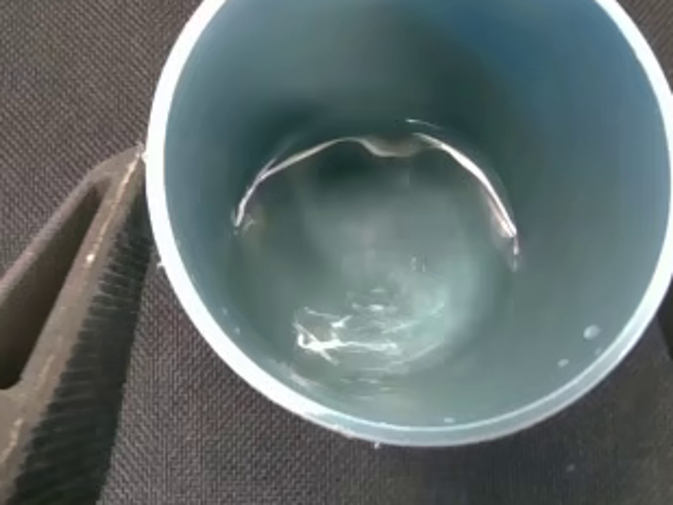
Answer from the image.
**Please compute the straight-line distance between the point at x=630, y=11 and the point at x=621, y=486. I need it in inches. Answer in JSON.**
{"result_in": 5.2}

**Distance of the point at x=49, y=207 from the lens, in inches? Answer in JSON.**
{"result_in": 7.6}

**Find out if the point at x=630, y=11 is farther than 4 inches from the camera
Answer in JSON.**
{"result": true}

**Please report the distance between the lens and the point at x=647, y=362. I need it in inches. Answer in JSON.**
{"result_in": 7.4}

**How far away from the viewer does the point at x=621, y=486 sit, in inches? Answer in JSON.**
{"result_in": 7.2}

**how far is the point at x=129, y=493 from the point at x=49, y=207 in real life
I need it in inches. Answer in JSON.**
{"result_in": 3.1}

